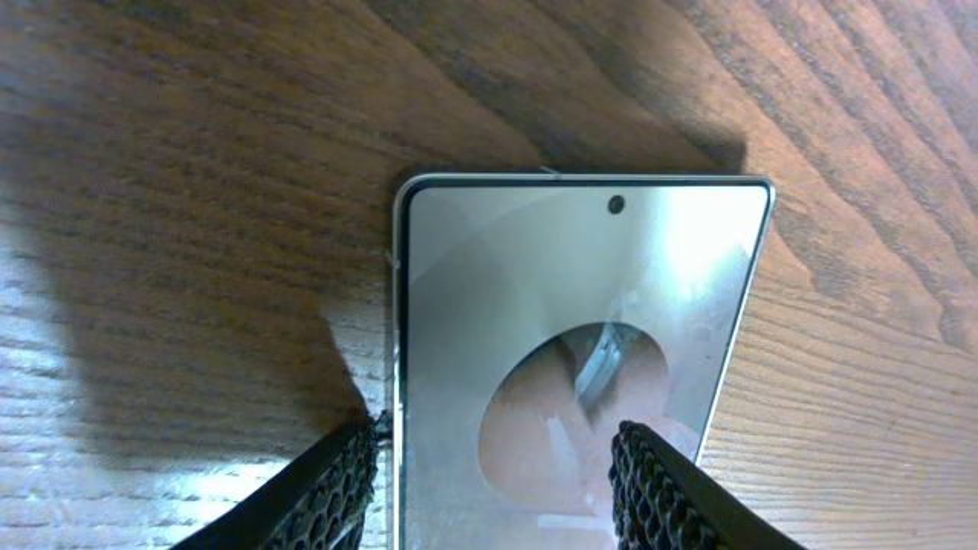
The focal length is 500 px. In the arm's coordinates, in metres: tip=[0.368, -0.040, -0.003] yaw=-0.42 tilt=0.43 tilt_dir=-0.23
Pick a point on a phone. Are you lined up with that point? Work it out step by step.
Phone: pixel (572, 275)
Spot straight below the gripper: (475, 429)
Error right in the picture ≈ 0.019 m
Error up in the picture ≈ 0.031 m
Picture right, in the arm's axes = (cos(yaw), sin(yaw)) = (cos(-0.42), sin(-0.42)) = (0.913, -0.408)
Picture up, in the arm's axes = (-sin(yaw), cos(yaw)) = (0.408, 0.913)
Move = error right × picture right + error up × picture up = 0.019 × (0.913, -0.408) + 0.031 × (0.408, 0.913) = (0.030, 0.021) m
New position = tip + move = (0.368, -0.040) + (0.030, 0.021) = (0.398, -0.019) m
Length of the move = √(0.030² + 0.021²) = 0.037 m
Lined up (within 0.02 m)? 0.037 ≥ 0.02, so no
